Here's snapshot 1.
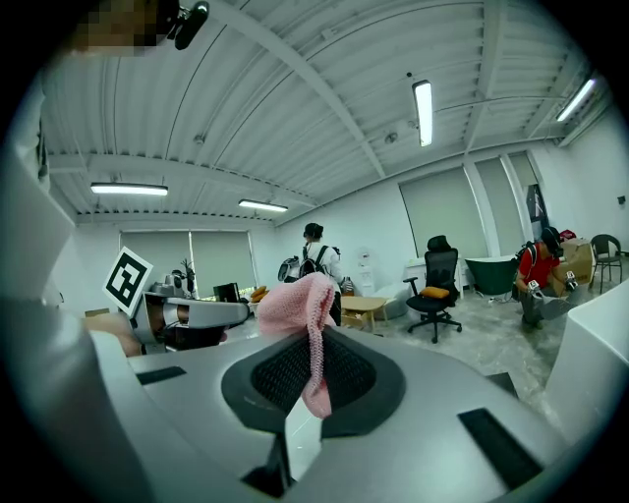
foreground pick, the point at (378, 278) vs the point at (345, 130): point at (345, 130)
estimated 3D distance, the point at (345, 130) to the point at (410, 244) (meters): 2.48
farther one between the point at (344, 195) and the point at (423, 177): point at (344, 195)
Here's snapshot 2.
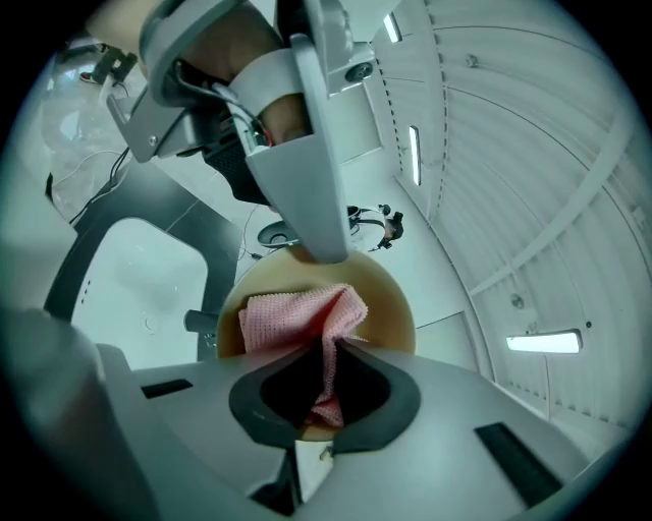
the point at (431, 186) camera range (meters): 2.35
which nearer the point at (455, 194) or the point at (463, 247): point at (455, 194)
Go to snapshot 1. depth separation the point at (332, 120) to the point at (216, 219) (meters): 2.03
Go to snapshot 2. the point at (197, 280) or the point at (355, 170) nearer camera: point at (197, 280)
